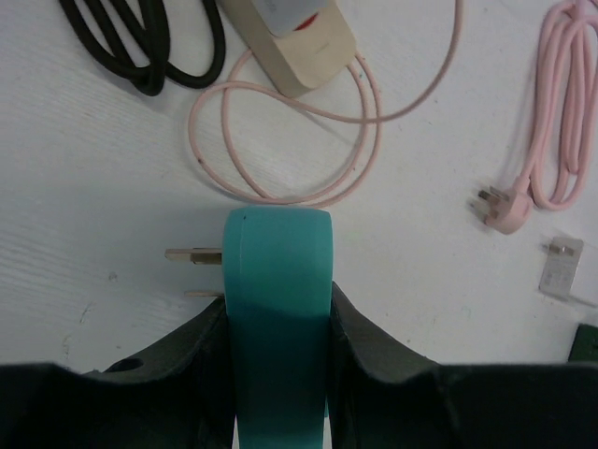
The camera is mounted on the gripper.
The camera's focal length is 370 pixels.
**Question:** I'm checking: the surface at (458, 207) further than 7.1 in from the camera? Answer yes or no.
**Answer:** yes

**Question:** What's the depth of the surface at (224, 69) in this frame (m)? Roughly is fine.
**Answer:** ~0.21 m

